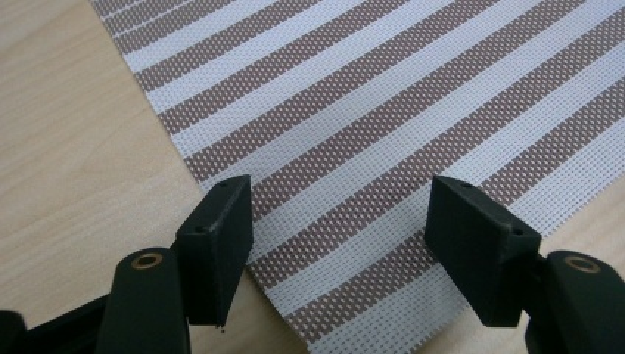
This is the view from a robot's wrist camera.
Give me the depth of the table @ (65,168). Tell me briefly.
11.8 centimetres from the camera.
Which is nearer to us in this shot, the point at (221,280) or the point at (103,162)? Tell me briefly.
The point at (221,280) is closest.
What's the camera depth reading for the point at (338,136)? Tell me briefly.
12.0 centimetres, roughly.
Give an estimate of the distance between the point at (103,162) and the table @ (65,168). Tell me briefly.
Around 1.4 centimetres, point to point.
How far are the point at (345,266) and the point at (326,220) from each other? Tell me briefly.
Roughly 1.6 centimetres.
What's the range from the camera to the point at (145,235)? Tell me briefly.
Close to 10.9 centimetres.
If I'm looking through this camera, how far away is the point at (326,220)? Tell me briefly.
That's 11.0 centimetres.
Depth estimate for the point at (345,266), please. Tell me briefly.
It's roughly 10.5 centimetres from the lens.
